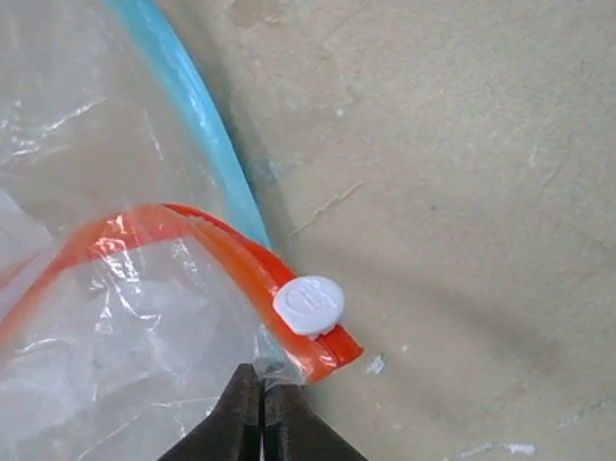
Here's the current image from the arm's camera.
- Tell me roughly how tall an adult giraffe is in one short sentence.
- An adult giraffe is roughly 4 to 6 metres tall.
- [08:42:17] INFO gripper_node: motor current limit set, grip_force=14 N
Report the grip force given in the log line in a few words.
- 14 N
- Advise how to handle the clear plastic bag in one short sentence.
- Grip it gently by its edge so the thin plastic doesn't tear.
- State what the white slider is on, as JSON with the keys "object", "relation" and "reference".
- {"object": "white slider", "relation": "on", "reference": "orange strip"}
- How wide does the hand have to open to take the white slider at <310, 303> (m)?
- 0.014 m
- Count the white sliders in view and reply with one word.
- One
